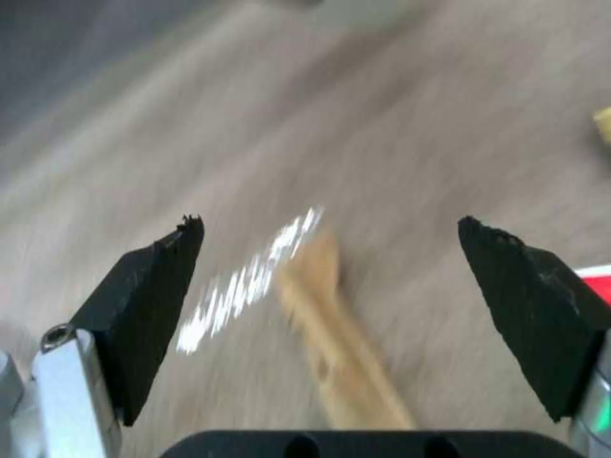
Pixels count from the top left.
(1) Depth estimate for the brown paper bag at <337, 331>, please.
Solution: About 30.7 cm
(2) Depth estimate for the surface at <140, 149>, please.
Solution: About 55.3 cm
(3) Depth estimate for the surface at <586, 135>, please.
Solution: About 32.7 cm
(4) Depth estimate for the surface at <331, 309>, please.
Solution: About 31.8 cm
(5) Depth estimate for the surface at <208, 271>, please.
Solution: About 40.5 cm
